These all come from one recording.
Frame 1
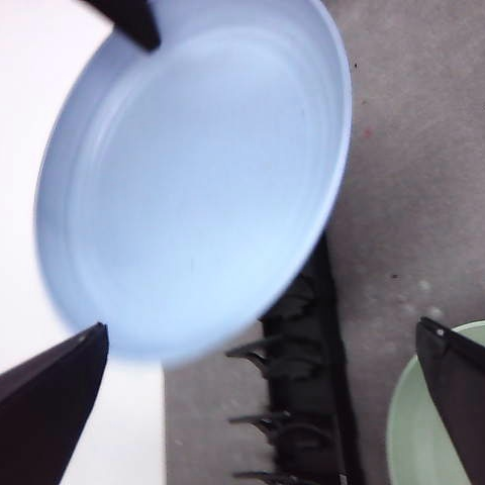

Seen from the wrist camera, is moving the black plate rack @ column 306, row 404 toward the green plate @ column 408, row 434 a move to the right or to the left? Right
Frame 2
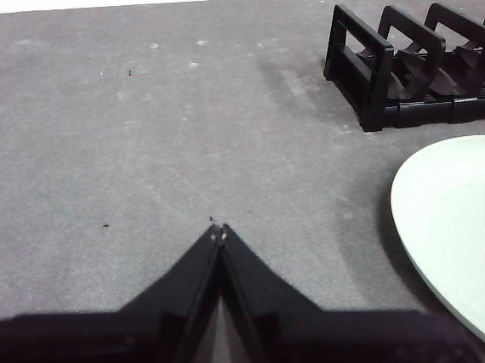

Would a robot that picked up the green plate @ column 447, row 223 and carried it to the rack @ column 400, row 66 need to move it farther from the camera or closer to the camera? Farther
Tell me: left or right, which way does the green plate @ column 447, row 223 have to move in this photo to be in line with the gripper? Left
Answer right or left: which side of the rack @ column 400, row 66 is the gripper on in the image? Left
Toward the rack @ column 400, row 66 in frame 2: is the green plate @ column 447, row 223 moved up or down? Up
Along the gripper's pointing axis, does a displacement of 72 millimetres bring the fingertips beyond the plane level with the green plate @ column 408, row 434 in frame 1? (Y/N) N
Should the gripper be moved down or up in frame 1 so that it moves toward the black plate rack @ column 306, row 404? Down
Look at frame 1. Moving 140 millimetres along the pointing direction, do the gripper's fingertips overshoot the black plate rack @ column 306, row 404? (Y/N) N
